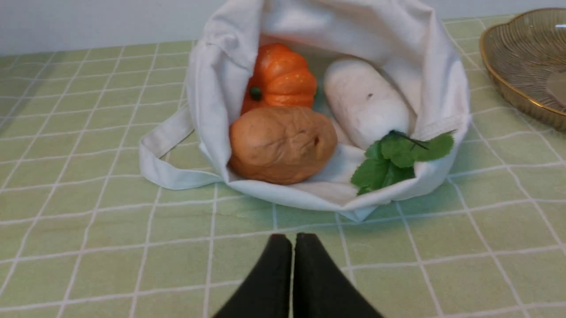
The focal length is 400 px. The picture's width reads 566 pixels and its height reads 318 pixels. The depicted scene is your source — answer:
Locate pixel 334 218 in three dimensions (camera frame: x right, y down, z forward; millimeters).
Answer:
(35, 39, 284)

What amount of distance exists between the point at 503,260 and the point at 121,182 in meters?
0.285

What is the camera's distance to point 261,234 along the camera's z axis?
10.99 inches

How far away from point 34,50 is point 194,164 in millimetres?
339

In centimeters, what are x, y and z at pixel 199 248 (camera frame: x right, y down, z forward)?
(-5.8, 5.8, 27.4)

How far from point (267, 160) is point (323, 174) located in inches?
2.40

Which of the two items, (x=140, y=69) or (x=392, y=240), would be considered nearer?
(x=392, y=240)

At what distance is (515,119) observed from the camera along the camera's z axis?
1.128ft

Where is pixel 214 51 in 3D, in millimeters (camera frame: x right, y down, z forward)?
(-50, -80, 285)

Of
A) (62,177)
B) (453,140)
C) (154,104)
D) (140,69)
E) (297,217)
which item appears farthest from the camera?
(140,69)

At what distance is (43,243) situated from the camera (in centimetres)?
28.5

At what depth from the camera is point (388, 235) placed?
269mm

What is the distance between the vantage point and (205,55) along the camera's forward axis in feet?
0.935

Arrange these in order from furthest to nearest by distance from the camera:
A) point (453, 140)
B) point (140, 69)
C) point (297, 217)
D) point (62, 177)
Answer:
point (140, 69) → point (62, 177) → point (297, 217) → point (453, 140)

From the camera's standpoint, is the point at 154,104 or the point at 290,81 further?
the point at 154,104

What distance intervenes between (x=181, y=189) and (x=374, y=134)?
6.15 inches

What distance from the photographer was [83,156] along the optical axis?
357 mm

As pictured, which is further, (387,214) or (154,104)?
(154,104)

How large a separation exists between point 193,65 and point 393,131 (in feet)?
0.508

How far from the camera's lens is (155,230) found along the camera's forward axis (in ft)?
0.946

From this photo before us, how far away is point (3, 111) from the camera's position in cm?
41.8

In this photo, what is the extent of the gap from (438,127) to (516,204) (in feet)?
0.250

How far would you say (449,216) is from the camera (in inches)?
10.88
